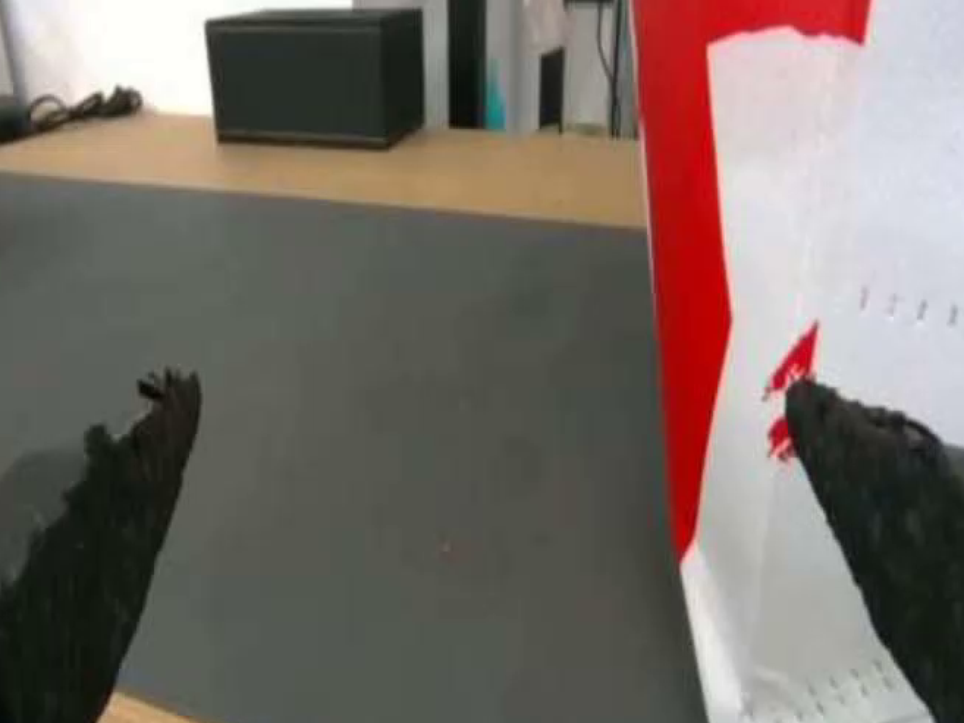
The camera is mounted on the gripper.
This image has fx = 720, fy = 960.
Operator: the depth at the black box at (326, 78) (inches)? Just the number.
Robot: 28.4
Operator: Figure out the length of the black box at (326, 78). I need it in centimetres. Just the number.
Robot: 22.7
